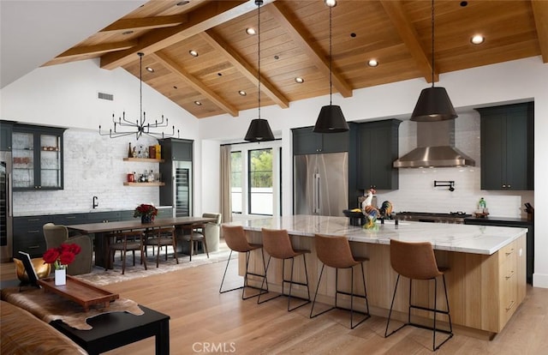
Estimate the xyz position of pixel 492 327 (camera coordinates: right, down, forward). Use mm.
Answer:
(1952, 1341, 3584)

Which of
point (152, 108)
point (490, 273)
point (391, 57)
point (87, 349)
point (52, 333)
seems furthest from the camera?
point (152, 108)

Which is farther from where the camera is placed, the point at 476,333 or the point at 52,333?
the point at 476,333

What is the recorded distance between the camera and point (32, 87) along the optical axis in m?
7.55

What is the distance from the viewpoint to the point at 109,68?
27.9 ft

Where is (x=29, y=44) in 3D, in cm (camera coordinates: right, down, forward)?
(-201, -110, 331)

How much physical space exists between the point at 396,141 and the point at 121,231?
5202 mm

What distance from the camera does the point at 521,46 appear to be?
17.9ft

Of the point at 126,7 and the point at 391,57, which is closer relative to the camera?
the point at 126,7

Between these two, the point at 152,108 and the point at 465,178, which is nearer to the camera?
the point at 465,178

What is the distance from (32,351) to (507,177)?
6286 mm

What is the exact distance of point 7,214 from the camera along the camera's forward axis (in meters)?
7.10

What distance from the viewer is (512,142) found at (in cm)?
594

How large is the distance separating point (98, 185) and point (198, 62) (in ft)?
12.0

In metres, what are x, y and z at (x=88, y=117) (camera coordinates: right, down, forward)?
(-3.87, -1.26, 8.38)

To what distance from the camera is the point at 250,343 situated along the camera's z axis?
12.0 ft

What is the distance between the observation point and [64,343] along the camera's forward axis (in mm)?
1745

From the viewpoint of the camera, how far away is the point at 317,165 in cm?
800

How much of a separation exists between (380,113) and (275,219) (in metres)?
2.83

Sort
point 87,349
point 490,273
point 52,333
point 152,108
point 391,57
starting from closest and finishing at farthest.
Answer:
1. point 52,333
2. point 87,349
3. point 490,273
4. point 391,57
5. point 152,108

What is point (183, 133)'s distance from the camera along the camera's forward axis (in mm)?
10164

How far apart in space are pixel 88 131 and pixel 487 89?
25.5 feet

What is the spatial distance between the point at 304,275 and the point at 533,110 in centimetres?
408
